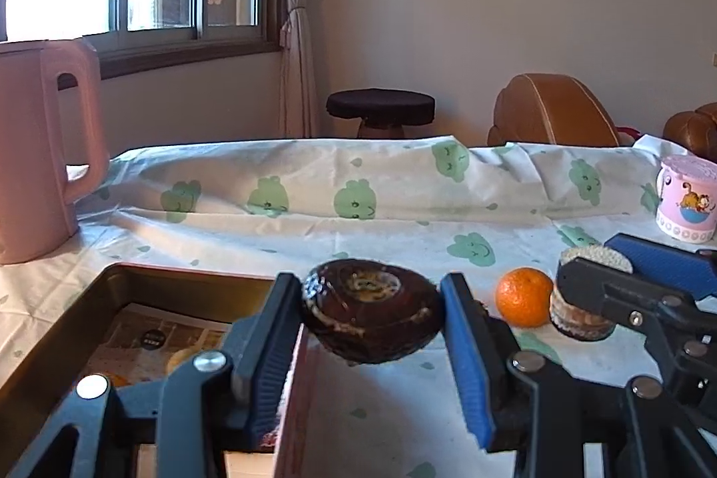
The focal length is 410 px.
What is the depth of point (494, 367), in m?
0.08
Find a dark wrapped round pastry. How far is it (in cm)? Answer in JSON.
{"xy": [372, 309], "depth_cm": 10.4}
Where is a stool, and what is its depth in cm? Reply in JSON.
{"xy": [380, 112], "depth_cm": 207.3}
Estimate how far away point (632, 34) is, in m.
2.08
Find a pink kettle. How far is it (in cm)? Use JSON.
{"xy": [25, 152], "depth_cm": 28.5}
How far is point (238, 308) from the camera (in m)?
0.25
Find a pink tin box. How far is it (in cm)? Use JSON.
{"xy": [48, 365], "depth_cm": 15.9}
